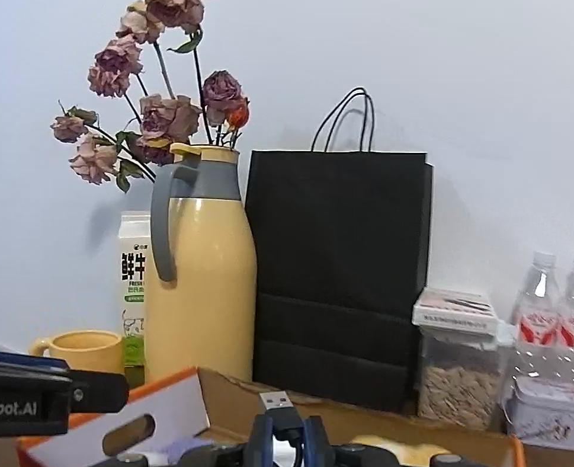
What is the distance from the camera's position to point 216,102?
0.547 meters

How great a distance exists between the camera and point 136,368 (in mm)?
612

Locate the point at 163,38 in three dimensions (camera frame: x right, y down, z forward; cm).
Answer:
(-24.2, -40.4, 80.9)

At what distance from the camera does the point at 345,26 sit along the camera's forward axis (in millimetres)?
669

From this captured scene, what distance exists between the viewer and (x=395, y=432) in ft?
1.145

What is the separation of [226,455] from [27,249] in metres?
1.131

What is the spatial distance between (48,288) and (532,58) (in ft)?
3.637

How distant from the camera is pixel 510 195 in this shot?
22.51 inches

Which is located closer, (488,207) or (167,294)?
(167,294)

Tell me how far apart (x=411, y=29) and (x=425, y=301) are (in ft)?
1.400

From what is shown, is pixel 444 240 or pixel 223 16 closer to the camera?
pixel 444 240

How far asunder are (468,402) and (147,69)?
2.679ft

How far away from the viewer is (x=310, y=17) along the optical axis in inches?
27.27

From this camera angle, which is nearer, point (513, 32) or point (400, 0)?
point (513, 32)

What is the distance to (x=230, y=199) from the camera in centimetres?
51.5

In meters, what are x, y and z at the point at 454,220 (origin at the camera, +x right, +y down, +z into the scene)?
(0.240, -0.026, 0.607)

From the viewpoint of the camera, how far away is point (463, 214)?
1.971 feet
